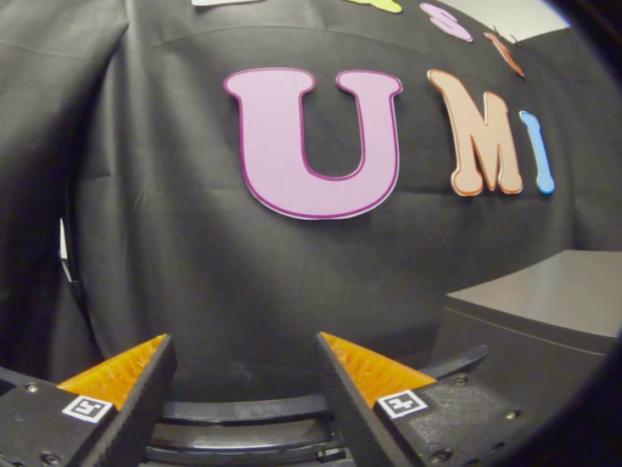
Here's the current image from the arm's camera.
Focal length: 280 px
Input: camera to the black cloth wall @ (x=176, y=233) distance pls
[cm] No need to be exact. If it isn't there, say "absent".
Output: 33 cm
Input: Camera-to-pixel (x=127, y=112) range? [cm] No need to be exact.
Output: 30 cm
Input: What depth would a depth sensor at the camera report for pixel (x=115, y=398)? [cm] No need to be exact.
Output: 6 cm
